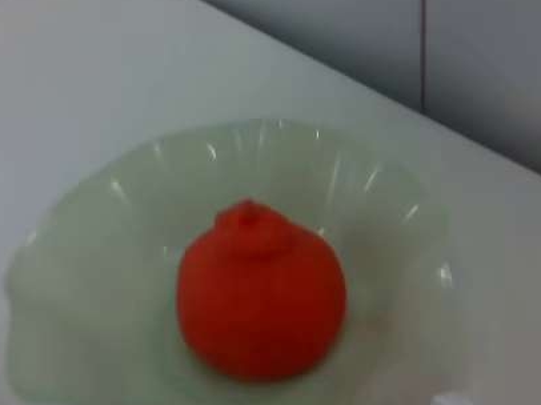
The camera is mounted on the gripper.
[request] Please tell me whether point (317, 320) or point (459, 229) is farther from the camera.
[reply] point (459, 229)
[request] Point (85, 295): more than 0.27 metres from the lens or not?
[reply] yes
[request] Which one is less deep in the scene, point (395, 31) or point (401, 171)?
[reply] point (401, 171)
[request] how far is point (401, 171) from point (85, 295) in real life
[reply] 0.180 metres
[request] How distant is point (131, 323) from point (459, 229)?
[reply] 0.188 metres
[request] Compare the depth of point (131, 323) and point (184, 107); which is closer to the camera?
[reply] point (131, 323)
